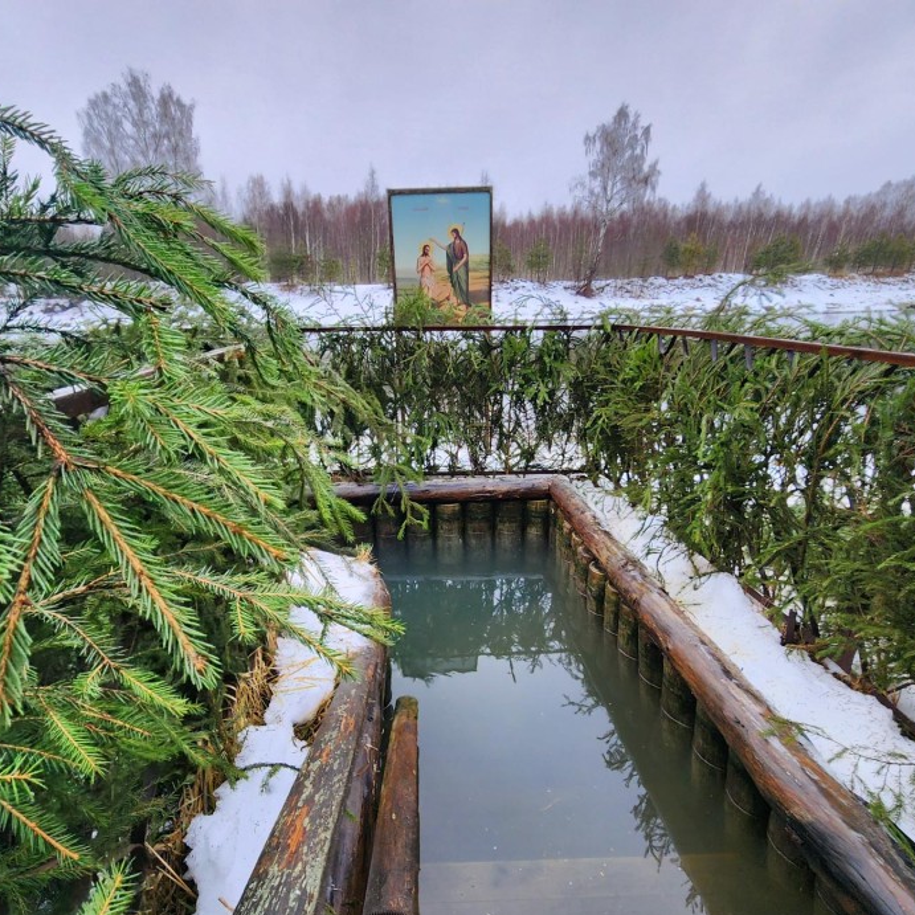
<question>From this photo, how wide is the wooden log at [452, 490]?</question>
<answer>0.16 metres.</answer>
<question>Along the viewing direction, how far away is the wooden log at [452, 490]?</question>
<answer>4.80 metres.</answer>
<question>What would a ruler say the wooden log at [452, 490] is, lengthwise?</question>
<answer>1.56 metres.</answer>
